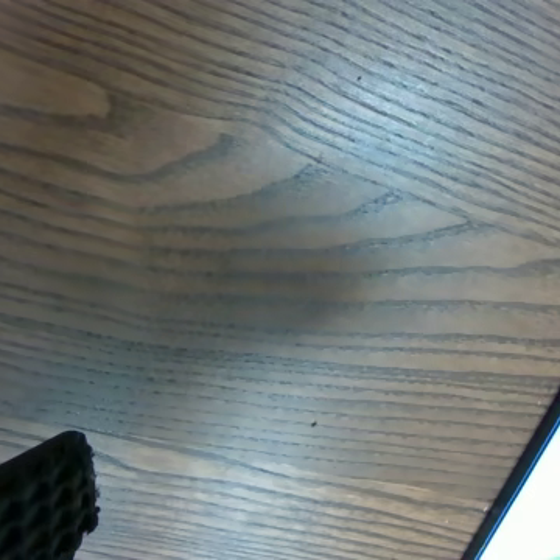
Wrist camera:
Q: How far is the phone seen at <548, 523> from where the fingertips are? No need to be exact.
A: 20 cm
